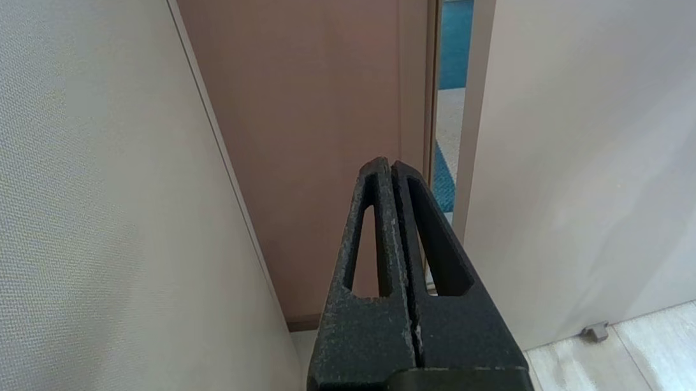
(1) Which is the more distant of the spot at pixel (90, 375) and the spot at pixel (152, 106)? Answer in a sentence.
Solution: Of the pair the spot at pixel (90, 375) and the spot at pixel (152, 106), the one farther out is the spot at pixel (152, 106).
(2) Which one is more distant from the lens: the spot at pixel (523, 215) or the spot at pixel (102, 337)? Answer in a sentence.
Solution: Between the spot at pixel (523, 215) and the spot at pixel (102, 337), the greater distance from the camera belongs to the spot at pixel (523, 215).
(3) If you measured straight from the spot at pixel (547, 63) to the spot at pixel (523, 215) with a ruler, what would you get? [centimetres] Answer in a sentence.
Solution: The Euclidean distance from the spot at pixel (547, 63) to the spot at pixel (523, 215) measures 22.3 centimetres.
